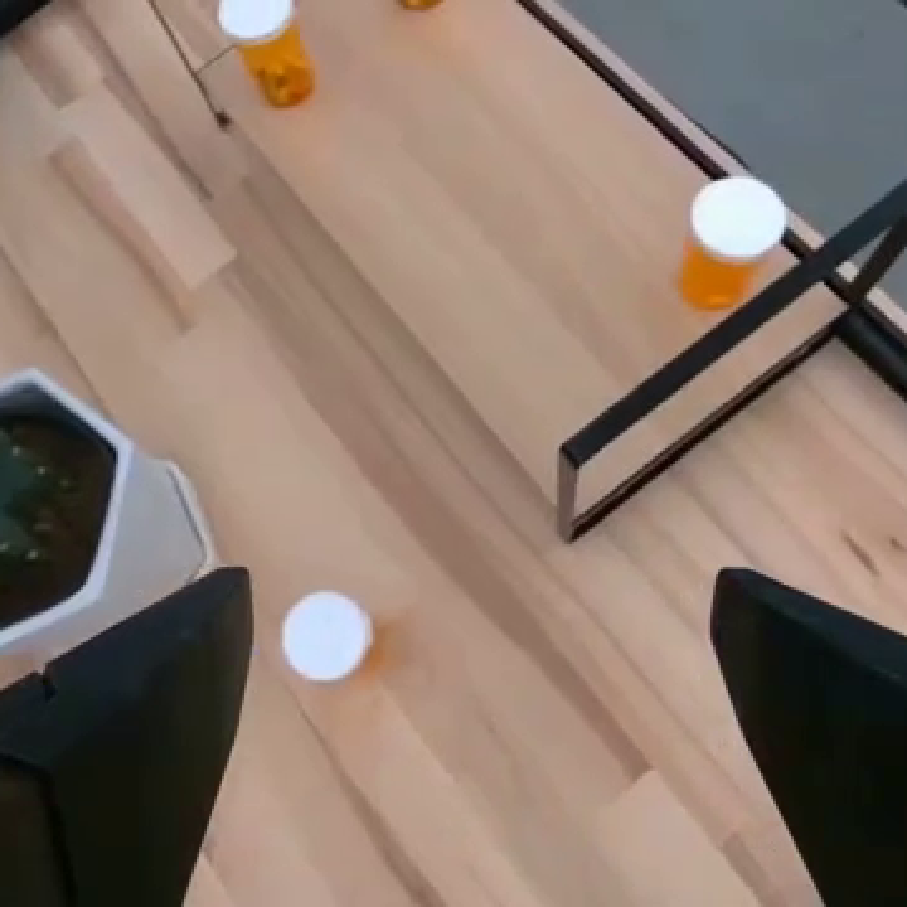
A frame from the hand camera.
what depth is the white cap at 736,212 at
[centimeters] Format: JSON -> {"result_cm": 40.0}
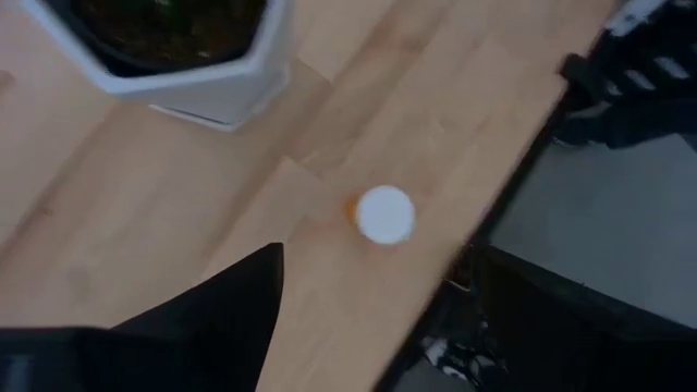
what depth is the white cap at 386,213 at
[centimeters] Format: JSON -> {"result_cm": 27.6}
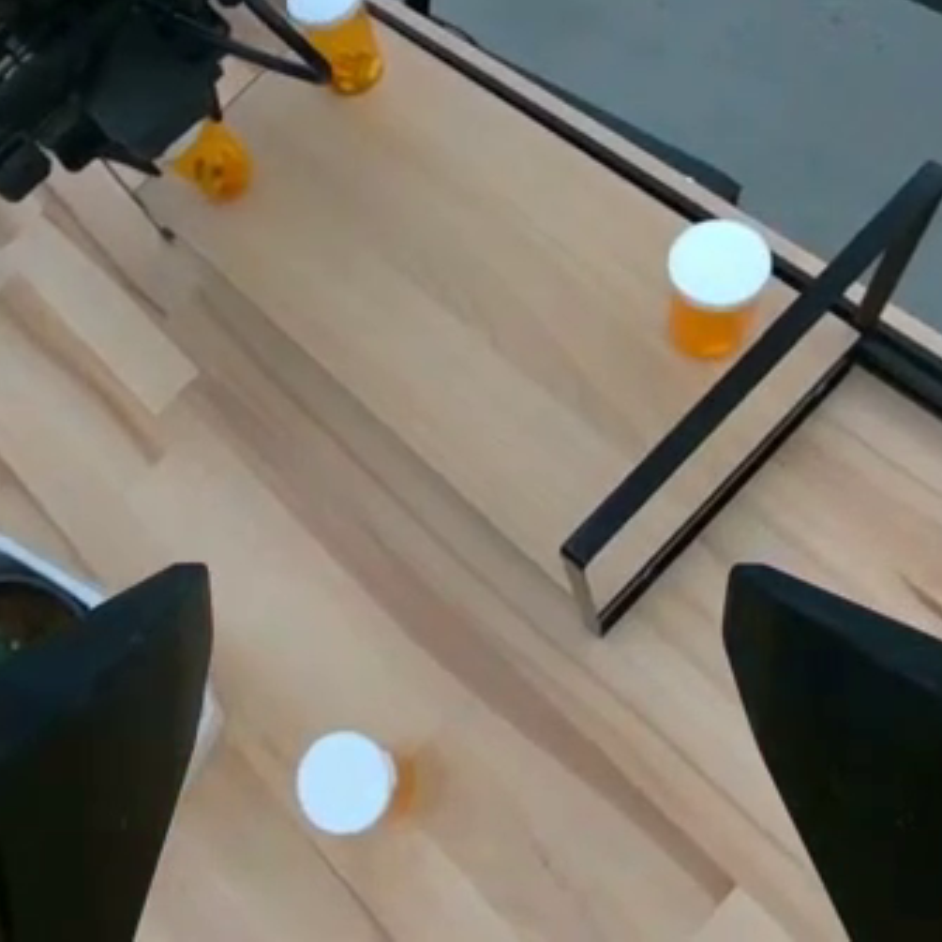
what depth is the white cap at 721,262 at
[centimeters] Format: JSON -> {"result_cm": 41.4}
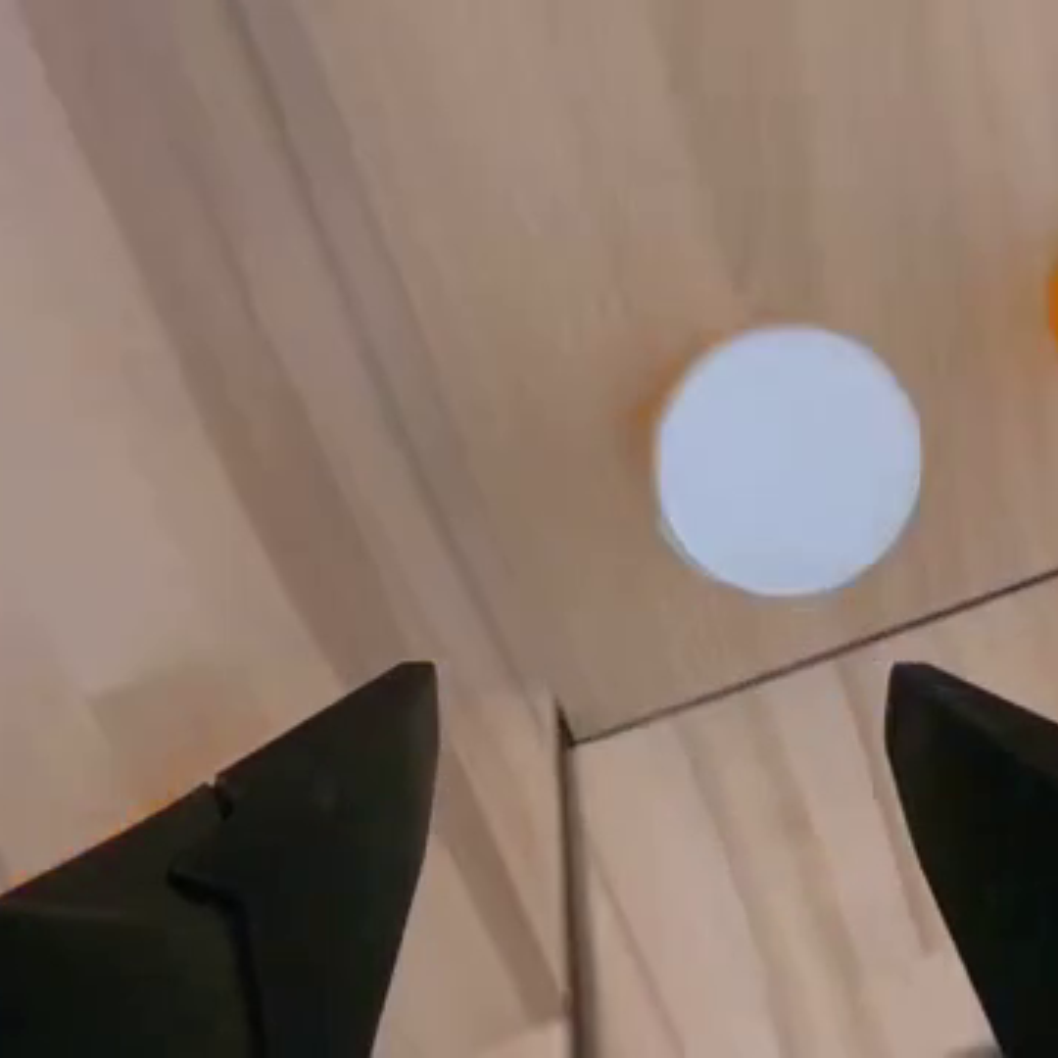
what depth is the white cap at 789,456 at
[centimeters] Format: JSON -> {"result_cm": 15.8}
